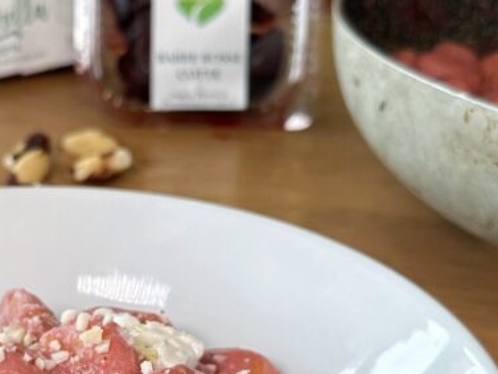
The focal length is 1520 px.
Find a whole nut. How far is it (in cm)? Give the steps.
Location: (87, 143)
Opposite edges: (60, 144), (116, 142)
Apparent size = √((116 − 60)² + (144 − 142)²) = 56 px
True size ≈ 2.1 cm
Distance = focal length × true size ÷ apparent size = 1520 × 2.1 ÷ 56 = 57.0 cm
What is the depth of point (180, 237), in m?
0.462
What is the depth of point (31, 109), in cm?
59.2
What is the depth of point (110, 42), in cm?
56.7
